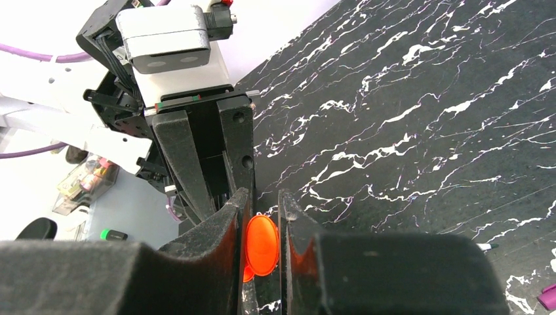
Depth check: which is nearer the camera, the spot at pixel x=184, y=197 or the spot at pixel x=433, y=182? The spot at pixel x=184, y=197.
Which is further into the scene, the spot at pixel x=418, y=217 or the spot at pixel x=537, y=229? The spot at pixel x=418, y=217.
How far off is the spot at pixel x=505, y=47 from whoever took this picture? 34.8 centimeters.
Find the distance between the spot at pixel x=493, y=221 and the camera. 27.5 centimeters.
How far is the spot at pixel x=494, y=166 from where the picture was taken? 29.6 centimeters.
